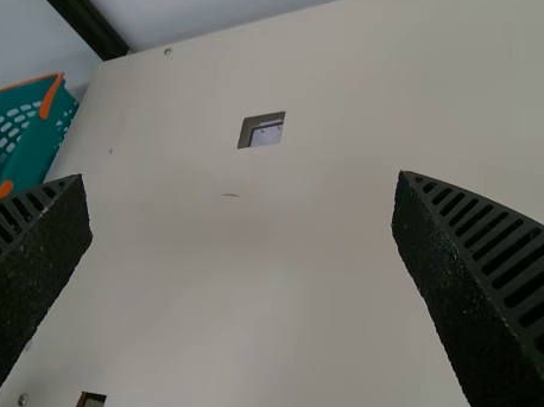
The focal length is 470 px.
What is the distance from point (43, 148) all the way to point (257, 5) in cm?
41.8

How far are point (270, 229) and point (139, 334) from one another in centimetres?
18.8

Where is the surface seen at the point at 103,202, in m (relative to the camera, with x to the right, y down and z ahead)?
(-0.240, -0.002, 0.664)

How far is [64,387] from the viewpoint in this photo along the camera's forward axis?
53.0 centimetres

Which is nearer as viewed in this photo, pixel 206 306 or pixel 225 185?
pixel 206 306

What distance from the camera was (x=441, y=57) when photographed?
53.6 centimetres

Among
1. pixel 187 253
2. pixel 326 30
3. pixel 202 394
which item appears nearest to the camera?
pixel 202 394

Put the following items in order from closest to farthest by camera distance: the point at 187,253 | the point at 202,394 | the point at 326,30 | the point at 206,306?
1. the point at 202,394
2. the point at 206,306
3. the point at 187,253
4. the point at 326,30

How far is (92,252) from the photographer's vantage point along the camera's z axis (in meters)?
0.62

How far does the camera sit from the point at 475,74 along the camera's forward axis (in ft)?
1.66

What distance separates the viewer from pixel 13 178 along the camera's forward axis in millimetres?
693

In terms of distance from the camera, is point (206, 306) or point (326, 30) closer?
point (206, 306)

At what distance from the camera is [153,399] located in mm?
476

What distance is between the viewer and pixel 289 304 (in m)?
0.47

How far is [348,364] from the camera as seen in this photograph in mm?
414

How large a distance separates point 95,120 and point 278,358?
1.748 feet

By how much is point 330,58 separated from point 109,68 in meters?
0.45

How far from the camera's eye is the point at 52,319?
1.934ft

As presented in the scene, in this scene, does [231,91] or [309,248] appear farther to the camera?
[231,91]

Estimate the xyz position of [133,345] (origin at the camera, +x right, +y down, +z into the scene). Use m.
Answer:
(-0.154, 0.159, 0.520)

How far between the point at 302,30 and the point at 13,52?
2.157 ft

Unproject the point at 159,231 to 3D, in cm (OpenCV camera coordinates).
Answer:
(-14.2, 3.6, 58.9)

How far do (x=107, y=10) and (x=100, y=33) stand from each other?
0.142ft
